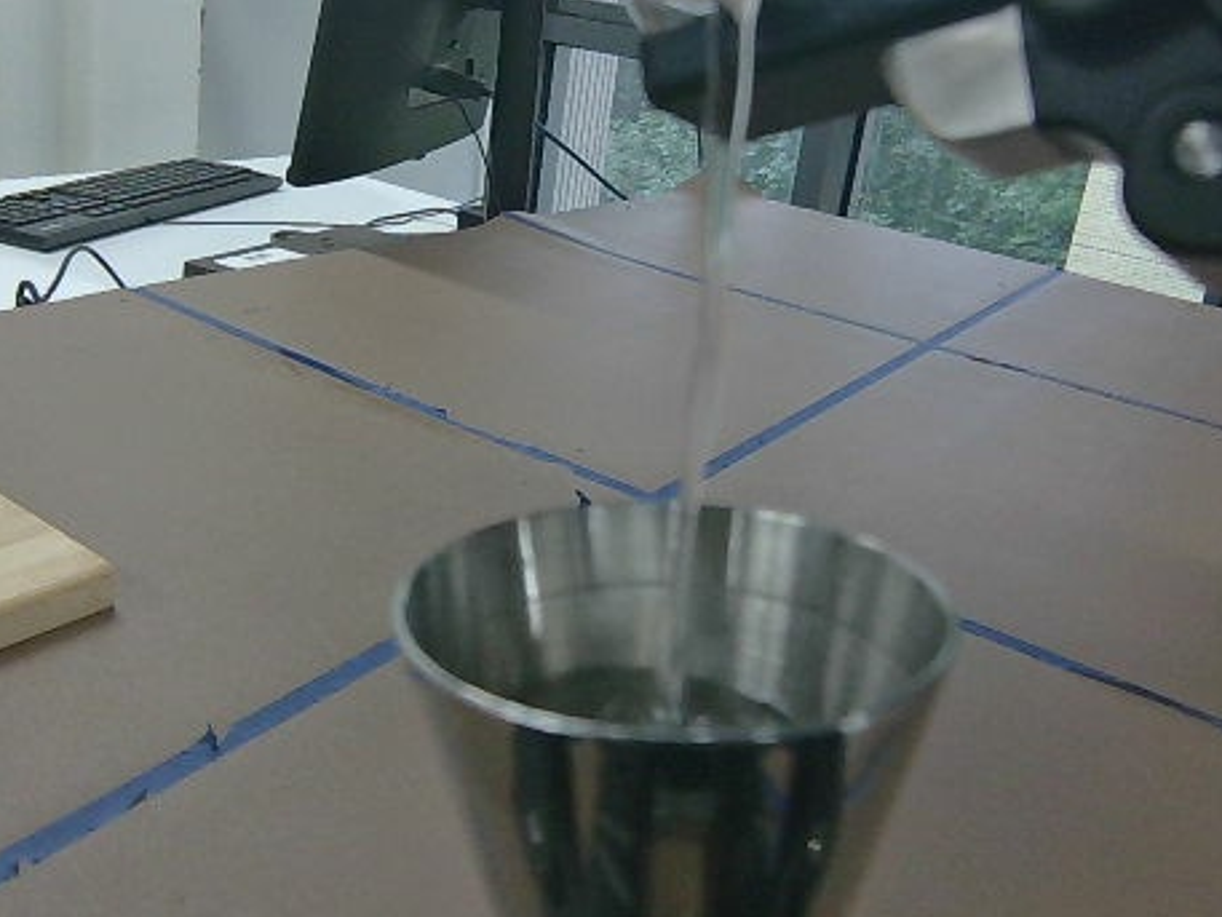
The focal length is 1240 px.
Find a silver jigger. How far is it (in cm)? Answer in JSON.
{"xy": [664, 835], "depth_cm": 13.6}
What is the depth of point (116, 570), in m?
0.448
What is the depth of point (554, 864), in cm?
14.2
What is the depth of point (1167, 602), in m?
0.560
